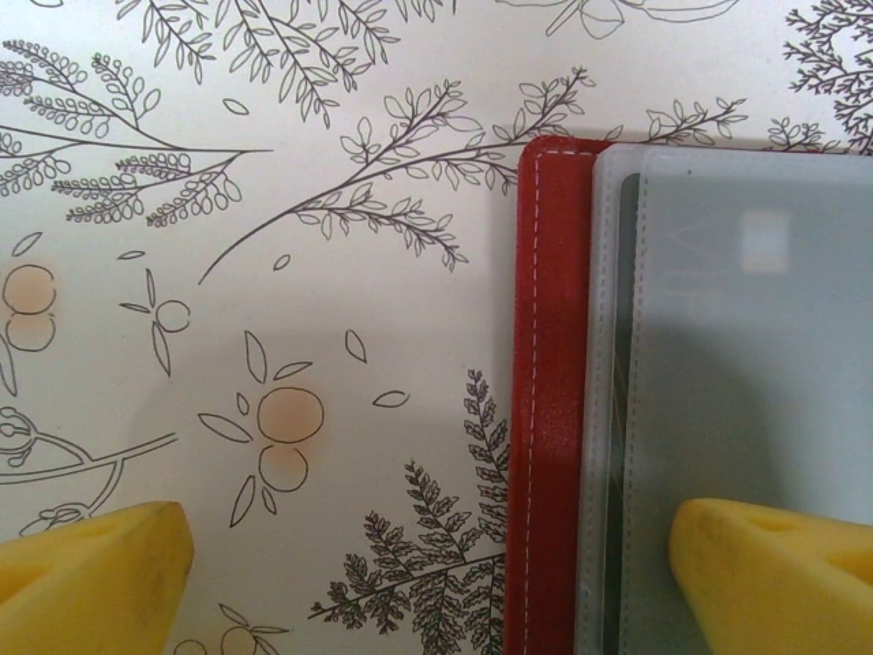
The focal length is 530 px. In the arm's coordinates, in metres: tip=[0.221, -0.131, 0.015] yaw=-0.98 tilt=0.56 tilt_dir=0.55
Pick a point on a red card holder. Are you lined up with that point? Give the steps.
Red card holder: at (555, 169)
Spot straight below the gripper: (450, 514)
Offset right in the image ≈ 0.021 m
Offset up in the image ≈ 0.063 m
Image right, in the arm's axes = (cos(yaw), sin(yaw)) = (cos(-0.98), sin(-0.98)) = (0.557, -0.830)
Image up, in the arm's axes = (-sin(yaw), cos(yaw)) = (0.830, 0.557)
Move = offset right · image right + offset up · image up = 0.021 · (0.557, -0.830) + 0.063 · (0.830, 0.557) = (0.064, 0.018) m
New position = tip + move = (0.221, -0.131) + (0.064, 0.018) = (0.285, -0.113) m
Length of the move = √(0.064² + 0.018²) = 0.066 m
Lined up (within 0.02 m)? 0.066 ≥ 0.02, so no
